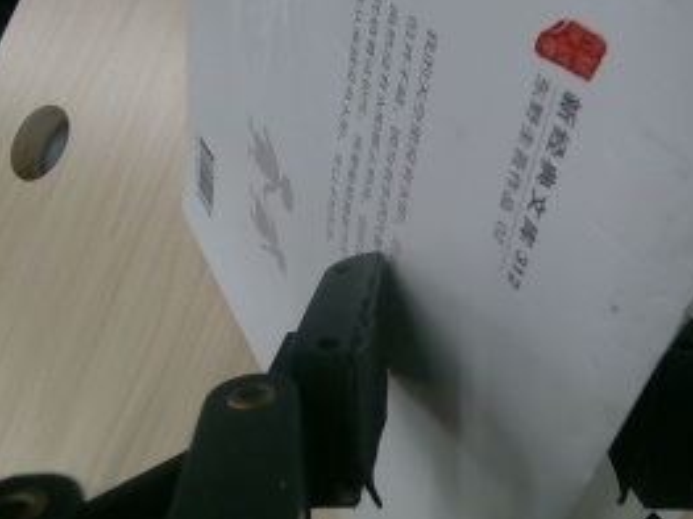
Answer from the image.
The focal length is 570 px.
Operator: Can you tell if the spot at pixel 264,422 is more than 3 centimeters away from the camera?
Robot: Yep
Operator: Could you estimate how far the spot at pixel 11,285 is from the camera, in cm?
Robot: Depth: 36.2 centimeters.
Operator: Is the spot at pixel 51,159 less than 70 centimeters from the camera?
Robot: Yep
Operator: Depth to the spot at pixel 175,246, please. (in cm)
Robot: I'd say 30.7 centimeters.
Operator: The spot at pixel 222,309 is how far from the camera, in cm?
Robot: It's roughly 28.3 centimeters from the lens.
